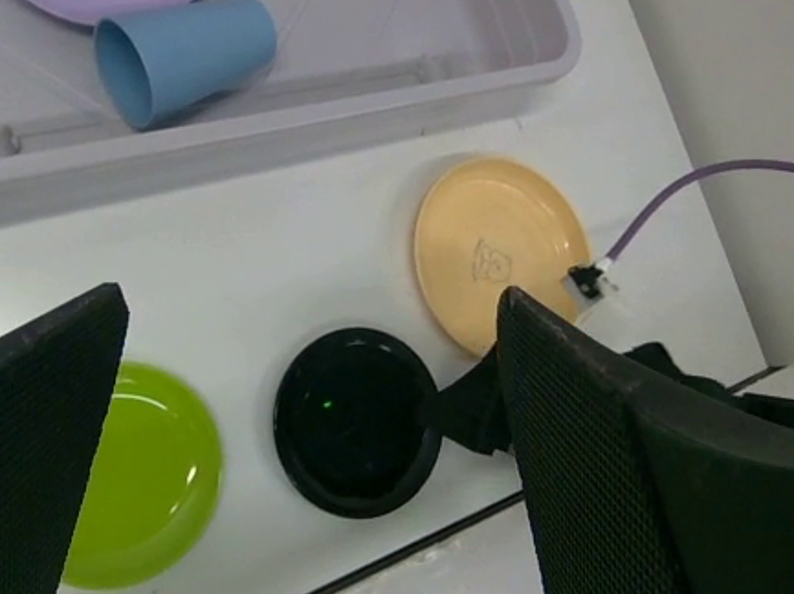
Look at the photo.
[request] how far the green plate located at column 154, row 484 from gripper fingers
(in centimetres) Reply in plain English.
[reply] Right now, the green plate is 42.8 centimeters from the gripper tips.
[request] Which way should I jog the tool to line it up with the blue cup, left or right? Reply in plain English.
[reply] The blue cup lies to the gripper's left.
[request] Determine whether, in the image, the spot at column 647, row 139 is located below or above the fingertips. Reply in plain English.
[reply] In the image, the spot at column 647, row 139 is above the fingertips.
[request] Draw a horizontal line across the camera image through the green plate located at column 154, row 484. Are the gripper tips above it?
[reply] Yes.
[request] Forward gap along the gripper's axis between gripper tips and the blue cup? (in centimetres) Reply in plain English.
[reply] For the fingertips to be even with the blue cup, the arm must advance 34.4 centimeters.
